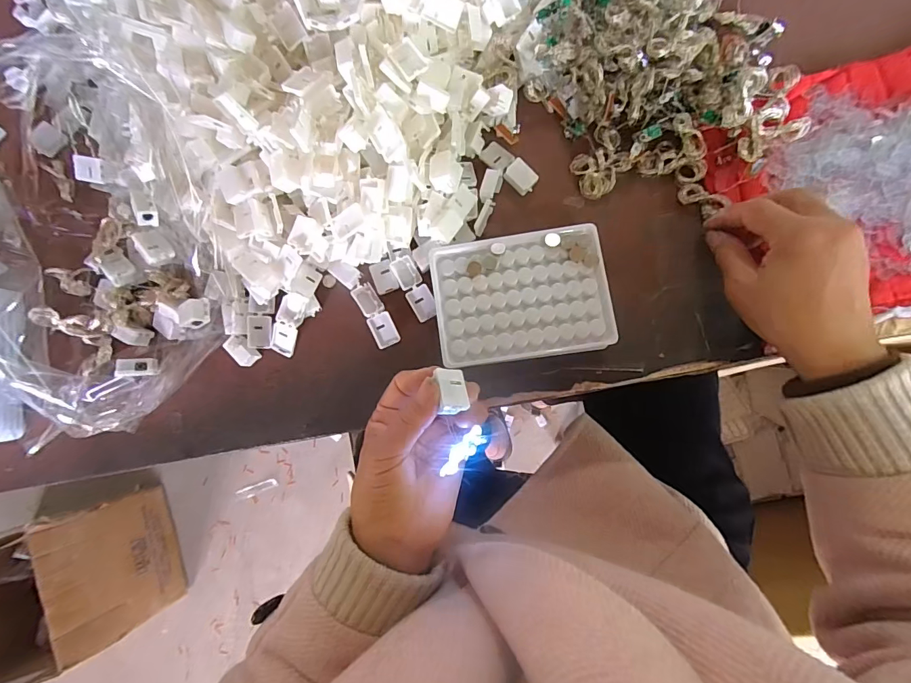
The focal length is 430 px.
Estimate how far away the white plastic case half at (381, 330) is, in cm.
35.6
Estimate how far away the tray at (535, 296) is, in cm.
33.9
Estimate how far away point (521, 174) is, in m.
0.354
